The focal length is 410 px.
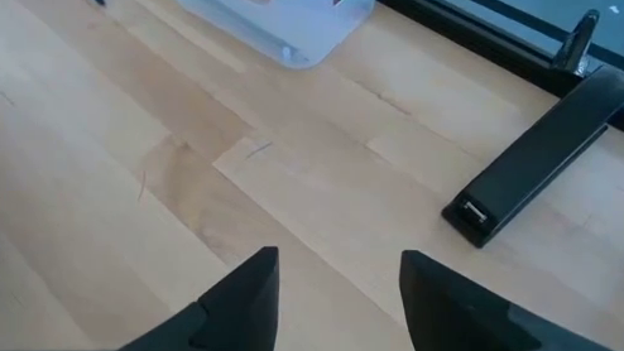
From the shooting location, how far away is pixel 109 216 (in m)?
0.300

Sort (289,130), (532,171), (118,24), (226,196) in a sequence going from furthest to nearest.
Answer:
(118,24) > (289,130) > (226,196) > (532,171)

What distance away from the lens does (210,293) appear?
76 mm

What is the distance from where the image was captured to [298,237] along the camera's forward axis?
0.288m

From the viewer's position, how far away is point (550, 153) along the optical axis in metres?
0.269

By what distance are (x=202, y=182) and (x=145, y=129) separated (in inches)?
2.94

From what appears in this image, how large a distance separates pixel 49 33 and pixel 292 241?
32.8cm

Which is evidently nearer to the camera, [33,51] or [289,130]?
[289,130]

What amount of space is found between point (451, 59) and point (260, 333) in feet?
1.145

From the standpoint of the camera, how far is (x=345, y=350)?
0.249 metres

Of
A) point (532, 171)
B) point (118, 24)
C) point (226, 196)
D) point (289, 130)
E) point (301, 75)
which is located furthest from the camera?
point (118, 24)

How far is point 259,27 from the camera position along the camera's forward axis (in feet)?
1.135

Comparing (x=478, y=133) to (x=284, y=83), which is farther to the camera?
(x=284, y=83)

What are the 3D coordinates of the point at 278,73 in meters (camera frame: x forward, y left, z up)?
(0.369, 0.030, 0.090)

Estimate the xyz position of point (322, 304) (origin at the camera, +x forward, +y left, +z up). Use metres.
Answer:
(0.264, -0.007, -0.084)

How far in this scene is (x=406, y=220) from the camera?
0.963 feet

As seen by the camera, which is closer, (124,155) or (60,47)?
(124,155)

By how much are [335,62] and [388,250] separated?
18.1 cm

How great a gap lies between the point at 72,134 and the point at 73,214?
0.252 ft

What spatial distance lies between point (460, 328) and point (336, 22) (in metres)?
0.324

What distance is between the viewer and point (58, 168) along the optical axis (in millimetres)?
323

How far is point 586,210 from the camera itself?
29.4cm

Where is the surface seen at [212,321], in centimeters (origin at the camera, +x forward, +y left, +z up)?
(6.5, 1.6, -2.3)
